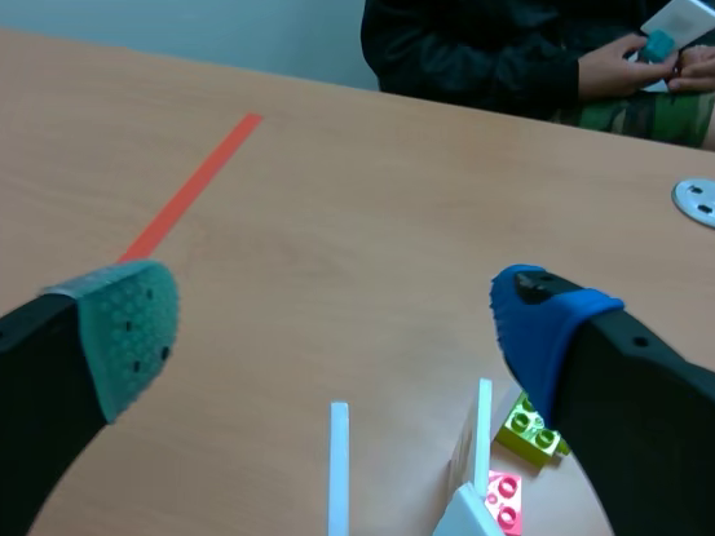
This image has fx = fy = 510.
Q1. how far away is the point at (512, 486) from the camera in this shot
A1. Maybe 27.0 cm.

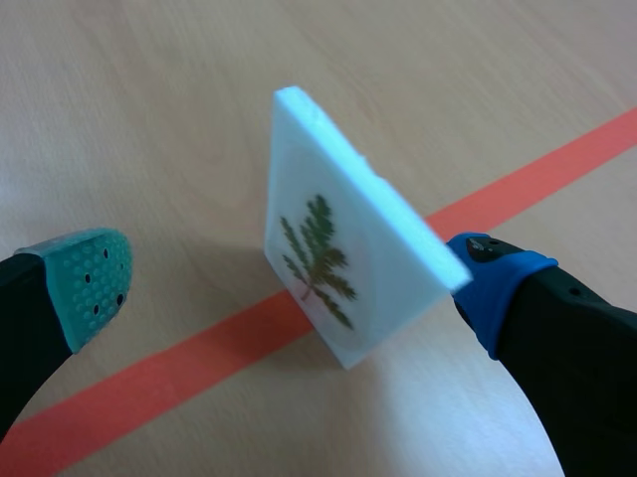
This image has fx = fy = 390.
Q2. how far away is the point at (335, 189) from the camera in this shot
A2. Maybe 8.4 cm.

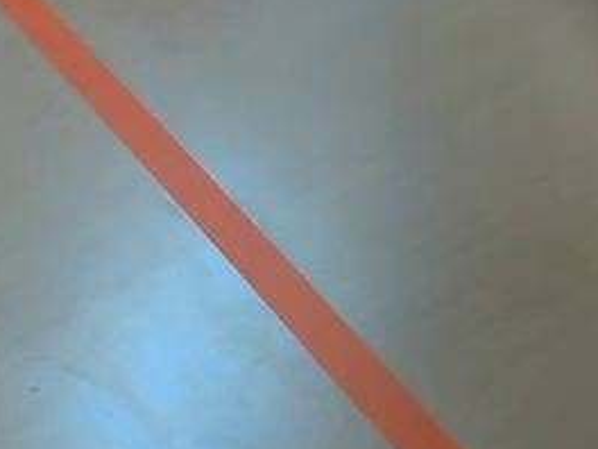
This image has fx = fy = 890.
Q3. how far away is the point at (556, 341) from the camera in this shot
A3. Maybe 34.2 cm.

